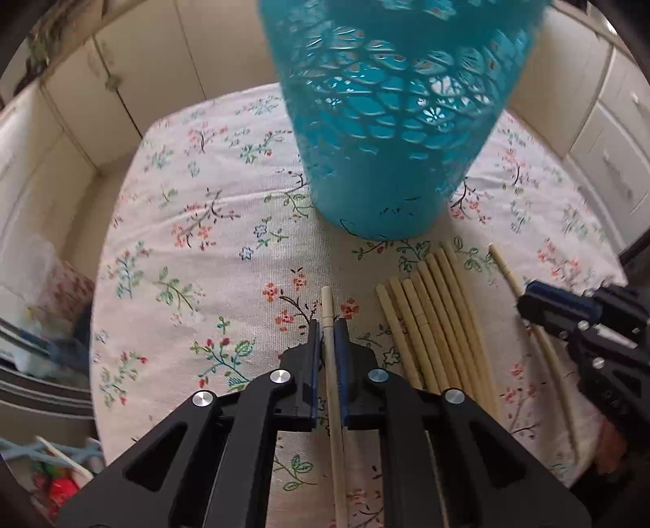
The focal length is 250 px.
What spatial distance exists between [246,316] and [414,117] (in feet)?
0.413

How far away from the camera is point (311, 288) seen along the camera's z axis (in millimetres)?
141

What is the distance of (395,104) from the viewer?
0.220 ft

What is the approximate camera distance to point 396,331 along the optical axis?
12.6 cm

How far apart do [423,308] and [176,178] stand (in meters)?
0.223

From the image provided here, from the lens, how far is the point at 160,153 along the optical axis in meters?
0.212

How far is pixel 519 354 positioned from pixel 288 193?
191mm

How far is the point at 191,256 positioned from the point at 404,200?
13.7 cm

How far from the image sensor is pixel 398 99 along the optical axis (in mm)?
65

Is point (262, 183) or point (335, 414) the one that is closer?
point (335, 414)

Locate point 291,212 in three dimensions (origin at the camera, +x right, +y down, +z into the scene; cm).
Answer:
(-2.1, -3.5, 16.6)

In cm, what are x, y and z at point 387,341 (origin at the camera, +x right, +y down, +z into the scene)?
(3.4, 4.2, 12.6)

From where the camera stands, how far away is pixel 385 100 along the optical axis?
67 mm

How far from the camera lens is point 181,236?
16.2cm

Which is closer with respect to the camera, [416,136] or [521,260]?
[416,136]

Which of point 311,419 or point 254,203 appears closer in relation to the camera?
point 311,419

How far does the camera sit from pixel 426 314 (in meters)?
0.129

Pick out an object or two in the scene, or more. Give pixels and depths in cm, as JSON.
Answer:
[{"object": "lone chopstick", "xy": [327, 301], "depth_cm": 13.5}, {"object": "teal cut-out bucket", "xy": [385, 182], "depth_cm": 10.6}]
